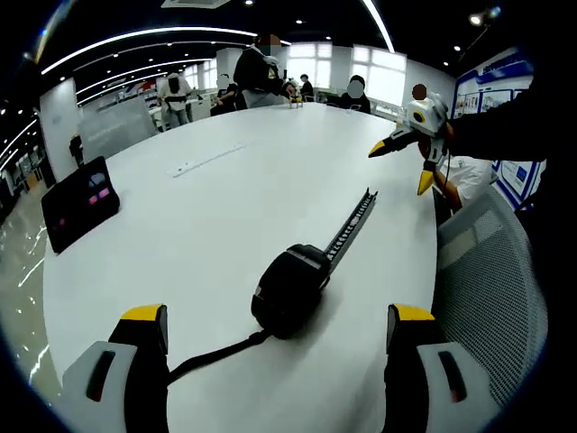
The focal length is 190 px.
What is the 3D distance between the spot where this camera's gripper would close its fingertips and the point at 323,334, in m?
0.096

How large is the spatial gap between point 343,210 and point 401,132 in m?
0.225

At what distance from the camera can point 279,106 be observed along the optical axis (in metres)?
1.339

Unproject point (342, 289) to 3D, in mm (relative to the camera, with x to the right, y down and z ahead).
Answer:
(73, 86, 219)

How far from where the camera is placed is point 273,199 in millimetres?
355

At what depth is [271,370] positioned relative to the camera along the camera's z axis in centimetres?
14.4

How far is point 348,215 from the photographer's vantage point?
33.1 centimetres

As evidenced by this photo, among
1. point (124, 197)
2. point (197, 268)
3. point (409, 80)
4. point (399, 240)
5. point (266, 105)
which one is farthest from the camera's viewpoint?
point (409, 80)

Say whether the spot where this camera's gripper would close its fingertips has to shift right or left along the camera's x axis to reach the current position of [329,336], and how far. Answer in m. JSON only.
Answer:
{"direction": "right", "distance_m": 0.046}

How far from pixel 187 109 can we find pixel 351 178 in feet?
10.506

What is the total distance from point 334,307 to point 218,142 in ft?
2.044

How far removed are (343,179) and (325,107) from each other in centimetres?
146.6

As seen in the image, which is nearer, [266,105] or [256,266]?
[256,266]

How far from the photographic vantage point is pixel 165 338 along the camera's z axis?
7.5 cm

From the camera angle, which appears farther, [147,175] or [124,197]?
[147,175]

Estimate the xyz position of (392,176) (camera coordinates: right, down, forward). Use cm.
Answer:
(31.1, -12.4, 47.2)

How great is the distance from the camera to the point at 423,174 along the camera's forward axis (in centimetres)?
28.1

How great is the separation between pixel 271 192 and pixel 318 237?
0.141 m

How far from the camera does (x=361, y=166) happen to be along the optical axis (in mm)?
501

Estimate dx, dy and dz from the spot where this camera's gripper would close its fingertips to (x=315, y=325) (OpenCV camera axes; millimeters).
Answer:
(32, 56, 68)

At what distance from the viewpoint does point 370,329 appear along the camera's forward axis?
0.576 feet

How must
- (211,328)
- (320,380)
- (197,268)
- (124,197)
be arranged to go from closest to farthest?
1. (320,380)
2. (211,328)
3. (197,268)
4. (124,197)

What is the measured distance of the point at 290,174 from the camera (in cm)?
43.5

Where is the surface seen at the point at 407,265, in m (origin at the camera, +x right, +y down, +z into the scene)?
(0.192, 0.071, 0.246)

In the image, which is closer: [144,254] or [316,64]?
[144,254]

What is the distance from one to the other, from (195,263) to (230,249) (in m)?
0.055

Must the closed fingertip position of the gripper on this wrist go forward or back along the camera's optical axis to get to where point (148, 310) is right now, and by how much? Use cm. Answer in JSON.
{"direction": "back", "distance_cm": 3.8}
